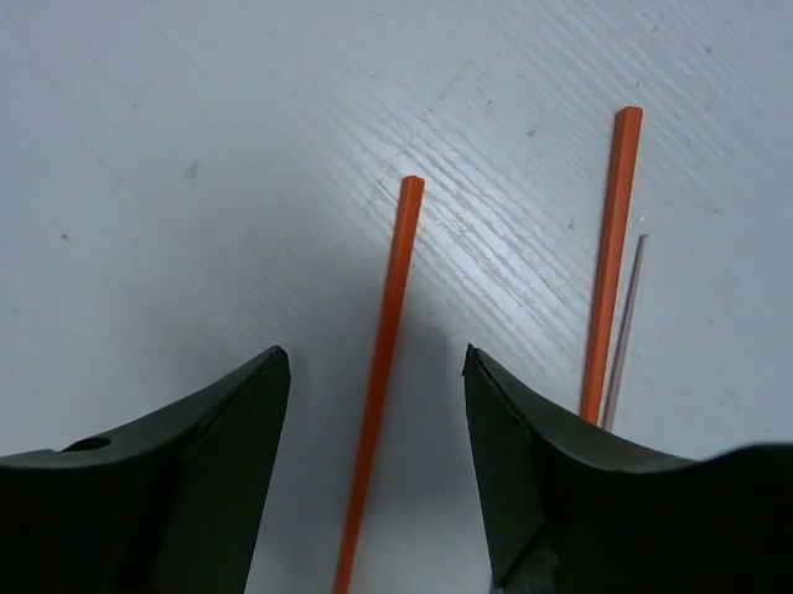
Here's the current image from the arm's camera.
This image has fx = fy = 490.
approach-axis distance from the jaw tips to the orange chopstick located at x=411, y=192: 5 cm
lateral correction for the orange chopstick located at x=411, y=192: right
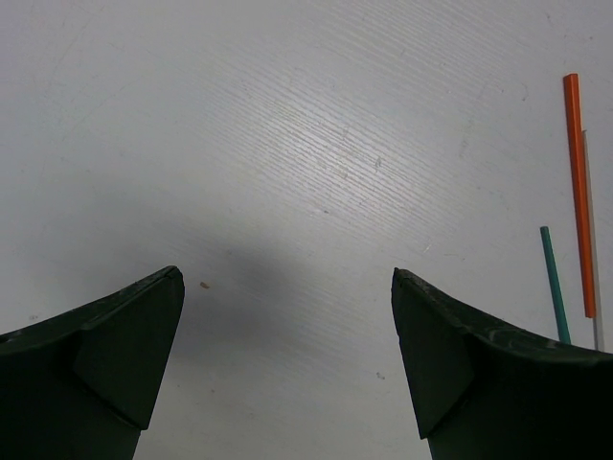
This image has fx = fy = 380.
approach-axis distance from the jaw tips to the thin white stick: 5 cm
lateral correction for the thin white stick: right
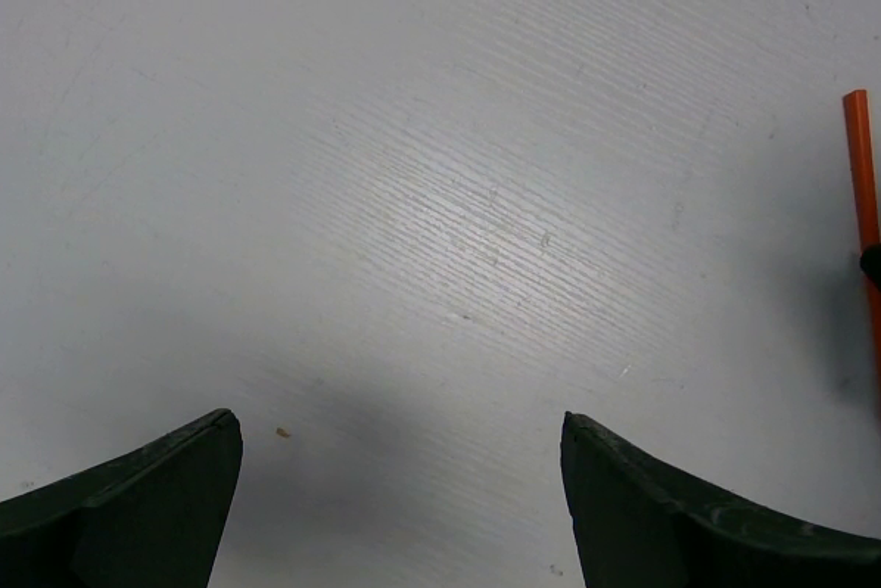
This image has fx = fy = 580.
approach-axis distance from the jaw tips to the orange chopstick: 18 cm
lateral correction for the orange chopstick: right
